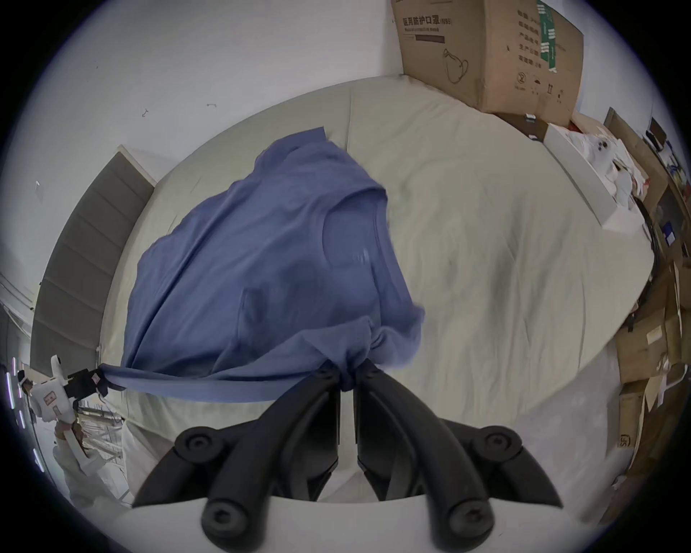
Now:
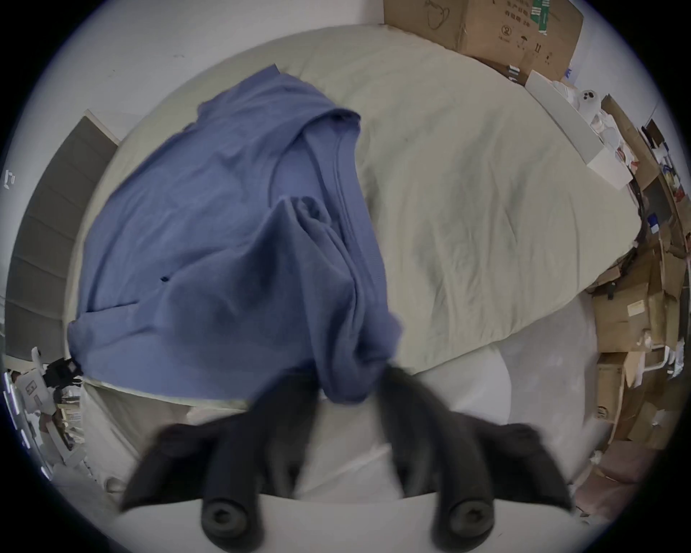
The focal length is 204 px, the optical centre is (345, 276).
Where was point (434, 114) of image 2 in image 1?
[475, 224]
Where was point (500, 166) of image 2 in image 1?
[526, 276]
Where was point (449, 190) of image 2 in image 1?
[484, 314]
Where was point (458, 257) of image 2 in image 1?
[485, 371]
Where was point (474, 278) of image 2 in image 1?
[494, 384]
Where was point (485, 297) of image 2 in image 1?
[500, 396]
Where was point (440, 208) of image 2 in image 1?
[476, 333]
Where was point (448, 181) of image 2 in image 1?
[484, 305]
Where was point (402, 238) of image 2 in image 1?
[447, 361]
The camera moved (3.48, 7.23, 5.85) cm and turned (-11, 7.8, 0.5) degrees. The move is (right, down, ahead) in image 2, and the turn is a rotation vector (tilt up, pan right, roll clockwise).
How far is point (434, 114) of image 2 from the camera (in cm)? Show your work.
In image 1: (475, 224)
Lens distortion: too large to triangulate
Depth ≈ 17.1 cm
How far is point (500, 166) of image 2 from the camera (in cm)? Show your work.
In image 1: (526, 276)
Lens distortion: too large to triangulate
Depth ≈ 14.8 cm
